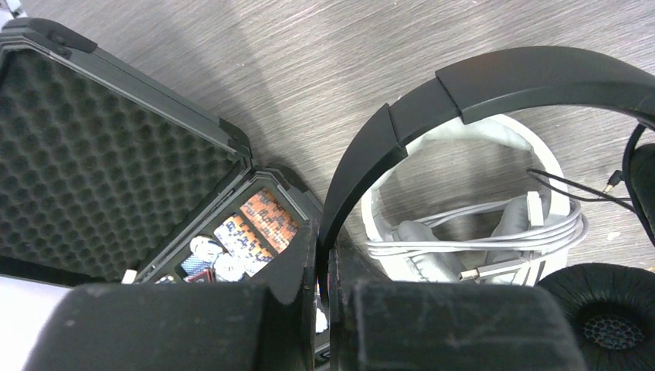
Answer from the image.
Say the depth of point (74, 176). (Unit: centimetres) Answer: Around 34.2 cm.
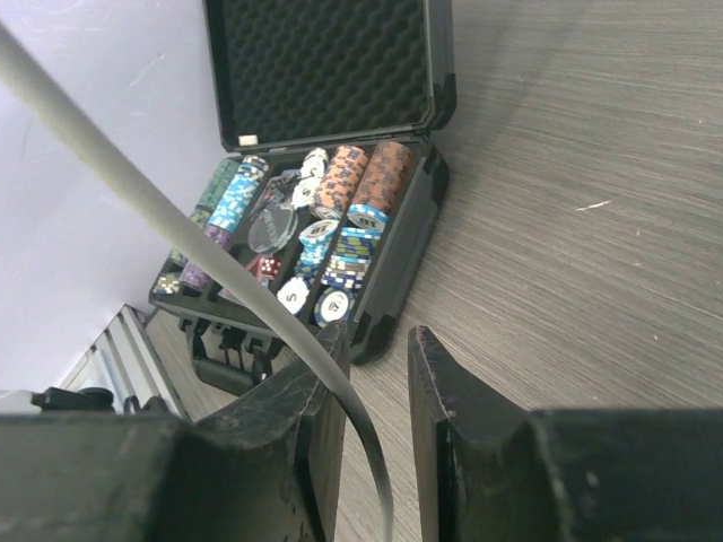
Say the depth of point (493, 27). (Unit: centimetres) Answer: Around 53.9 cm.
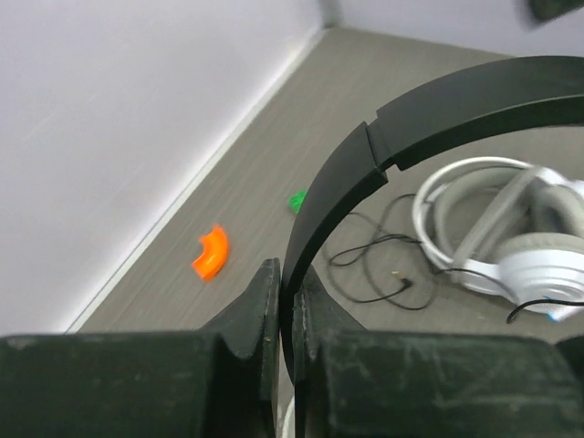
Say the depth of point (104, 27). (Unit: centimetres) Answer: Around 49.3 cm.
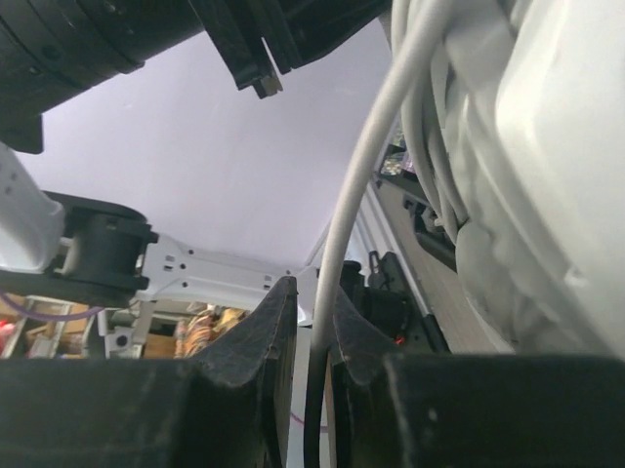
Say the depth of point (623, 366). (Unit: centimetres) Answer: Around 3.4 cm.
